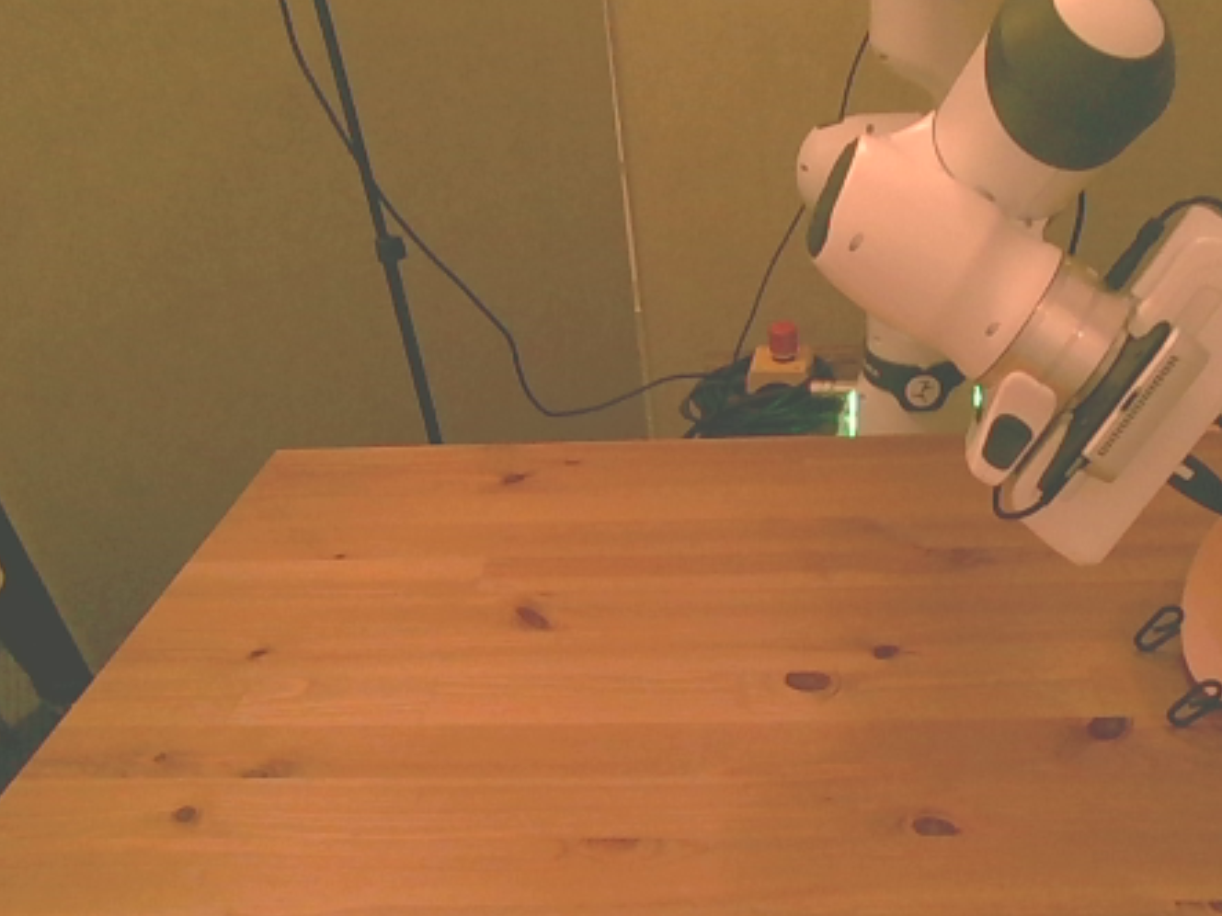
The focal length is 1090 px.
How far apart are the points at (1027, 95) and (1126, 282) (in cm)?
12.4
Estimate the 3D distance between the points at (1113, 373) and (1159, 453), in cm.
5.9
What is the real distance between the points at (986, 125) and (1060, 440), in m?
0.175
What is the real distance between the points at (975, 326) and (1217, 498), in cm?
17.8
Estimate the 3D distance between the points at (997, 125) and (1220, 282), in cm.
14.7
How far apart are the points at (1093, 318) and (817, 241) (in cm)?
15.5
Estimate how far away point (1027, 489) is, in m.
0.630
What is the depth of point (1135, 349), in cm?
59.9
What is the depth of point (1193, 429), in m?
0.613
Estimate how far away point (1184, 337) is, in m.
0.601
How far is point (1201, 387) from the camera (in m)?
0.606
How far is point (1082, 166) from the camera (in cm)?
57.8
